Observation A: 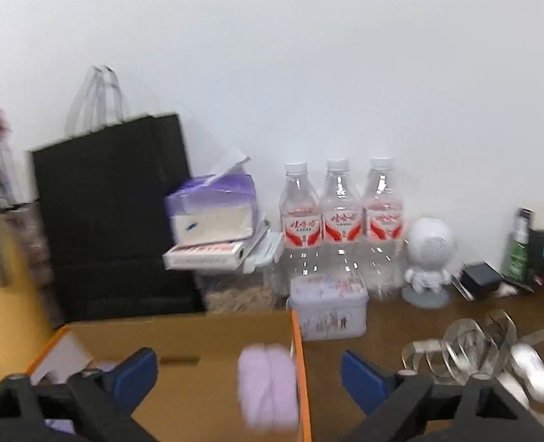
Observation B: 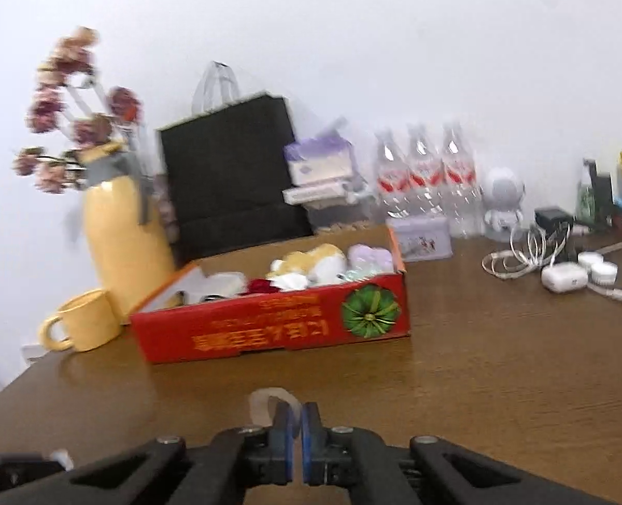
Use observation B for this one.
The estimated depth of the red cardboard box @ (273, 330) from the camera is 39.6 cm.
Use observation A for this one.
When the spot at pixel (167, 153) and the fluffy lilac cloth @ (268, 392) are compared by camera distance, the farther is the spot at pixel (167, 153).
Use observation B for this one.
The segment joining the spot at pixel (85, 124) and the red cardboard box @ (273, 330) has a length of 52.3 cm.
